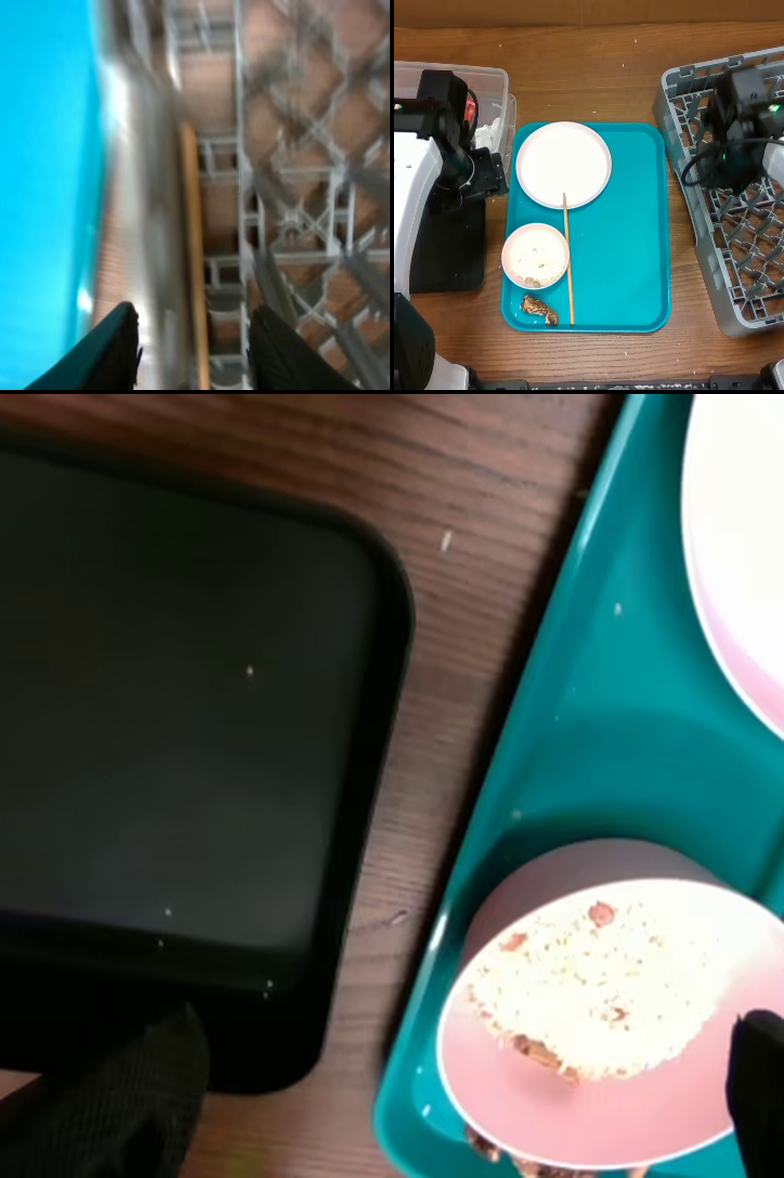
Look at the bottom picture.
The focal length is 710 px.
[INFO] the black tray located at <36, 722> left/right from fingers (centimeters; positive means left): 13.1
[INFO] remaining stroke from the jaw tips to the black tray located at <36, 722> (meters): 0.128
